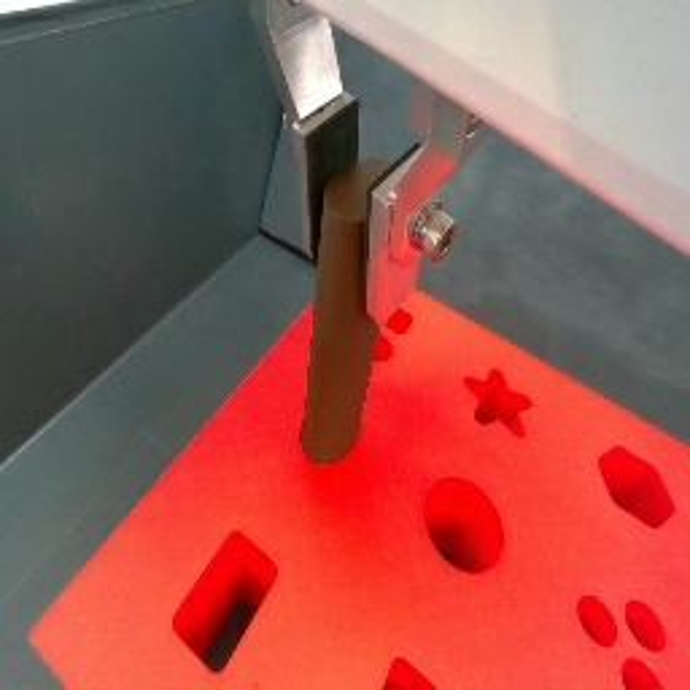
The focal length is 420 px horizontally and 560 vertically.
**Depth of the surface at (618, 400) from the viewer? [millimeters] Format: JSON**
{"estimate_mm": 283}

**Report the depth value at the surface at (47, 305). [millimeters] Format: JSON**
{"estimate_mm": 229}

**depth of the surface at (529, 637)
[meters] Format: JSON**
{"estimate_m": 0.159}

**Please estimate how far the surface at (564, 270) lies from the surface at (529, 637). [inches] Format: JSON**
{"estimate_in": 8.1}

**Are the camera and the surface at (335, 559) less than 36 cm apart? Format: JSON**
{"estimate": true}

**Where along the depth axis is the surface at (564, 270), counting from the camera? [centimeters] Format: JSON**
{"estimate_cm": 29.8}

